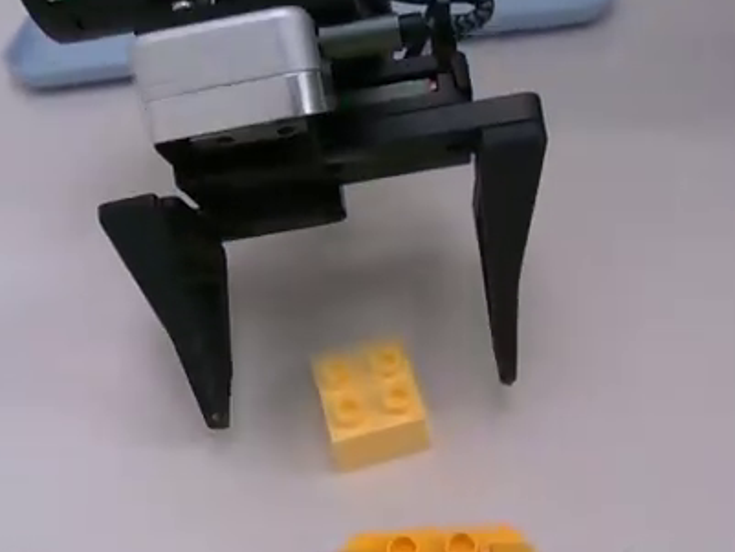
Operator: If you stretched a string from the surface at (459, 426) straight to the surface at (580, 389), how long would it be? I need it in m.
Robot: It comes to 0.046 metres.
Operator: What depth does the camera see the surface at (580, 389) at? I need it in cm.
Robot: 25.1 centimetres, roughly.
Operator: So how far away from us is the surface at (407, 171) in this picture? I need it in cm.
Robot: Somewhere near 22.7 centimetres.
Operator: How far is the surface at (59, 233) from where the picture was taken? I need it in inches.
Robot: Estimated at 13.8 inches.
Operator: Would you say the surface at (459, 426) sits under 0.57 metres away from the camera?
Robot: yes
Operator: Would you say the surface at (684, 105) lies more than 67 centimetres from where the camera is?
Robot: no
